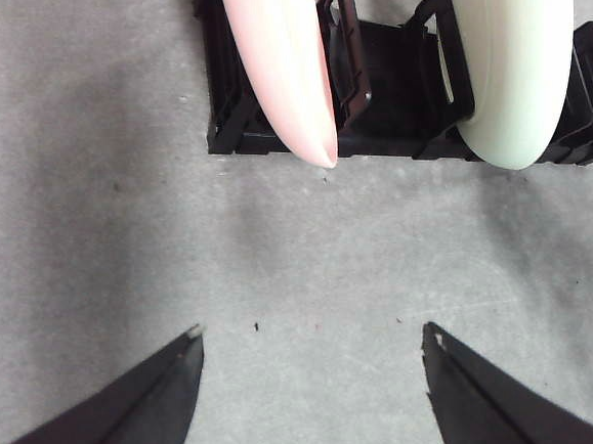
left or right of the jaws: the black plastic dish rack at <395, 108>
To grasp the black plastic dish rack at <395, 108>, the jaws have to slide right.
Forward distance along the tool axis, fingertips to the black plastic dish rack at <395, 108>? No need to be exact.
Along where the gripper points, the separation between its tips and the black plastic dish rack at <395, 108> is 29 cm.
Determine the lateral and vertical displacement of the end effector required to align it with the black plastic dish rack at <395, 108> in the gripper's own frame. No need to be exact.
Aligning the claw with the black plastic dish rack at <395, 108> in gripper coordinates takes 7 cm right and 3 cm up.
